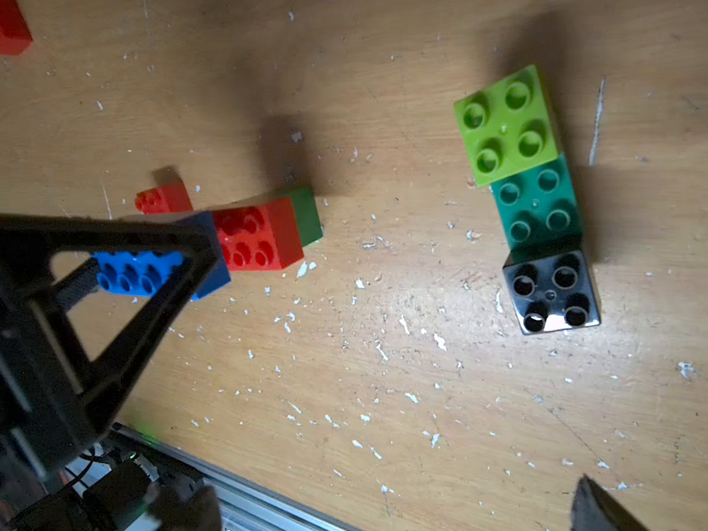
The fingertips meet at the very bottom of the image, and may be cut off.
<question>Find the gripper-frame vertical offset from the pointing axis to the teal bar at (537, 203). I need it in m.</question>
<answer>It's 0.042 m up.</answer>
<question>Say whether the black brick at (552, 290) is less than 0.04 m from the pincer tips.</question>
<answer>Nope.</answer>
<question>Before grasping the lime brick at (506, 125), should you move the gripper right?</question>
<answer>Yep.</answer>
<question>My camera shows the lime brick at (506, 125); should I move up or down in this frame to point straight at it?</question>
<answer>Shift up.</answer>
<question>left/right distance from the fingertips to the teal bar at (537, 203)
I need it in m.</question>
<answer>From here, 0.062 m right.</answer>
